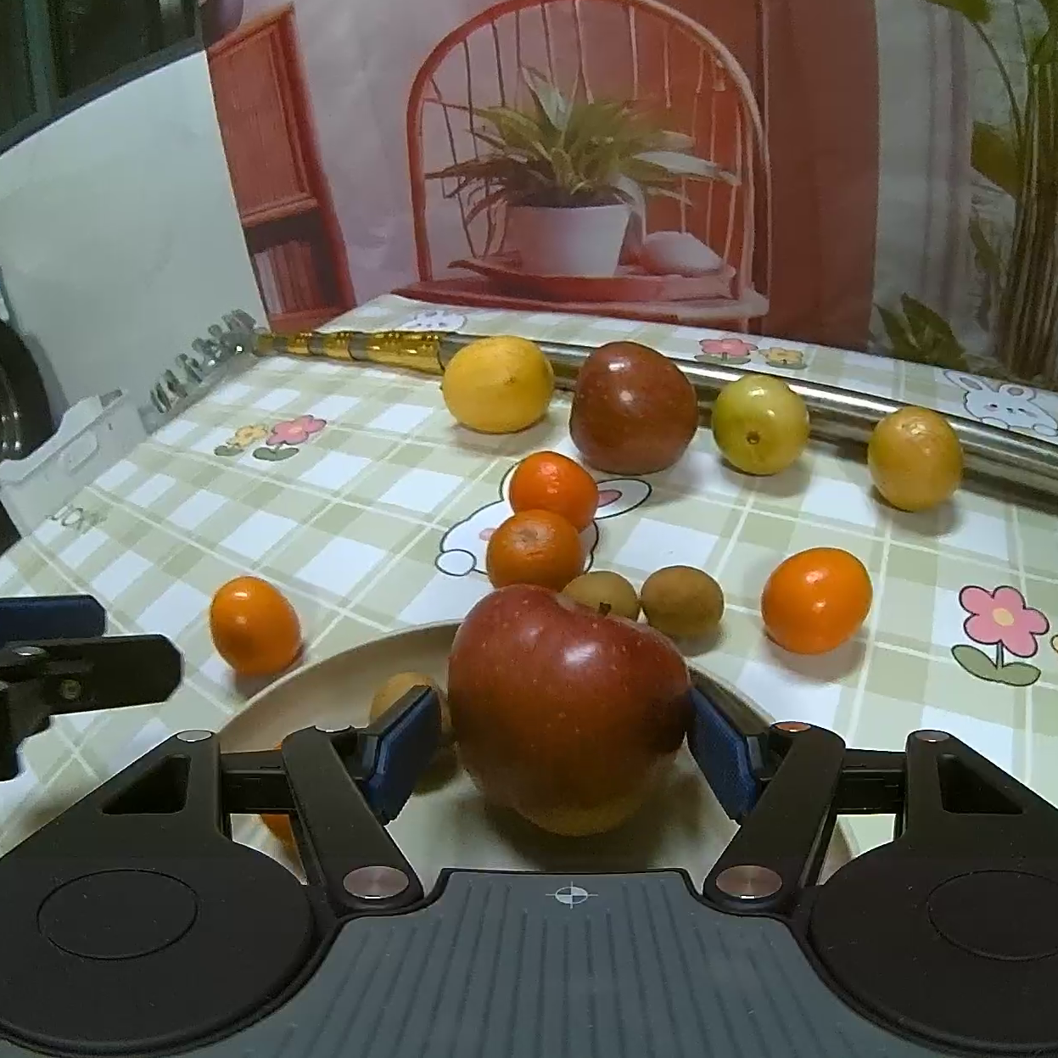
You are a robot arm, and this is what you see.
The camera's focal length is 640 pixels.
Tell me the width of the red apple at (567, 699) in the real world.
50 mm

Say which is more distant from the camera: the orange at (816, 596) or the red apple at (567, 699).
the orange

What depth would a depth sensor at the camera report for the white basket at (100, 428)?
960 mm

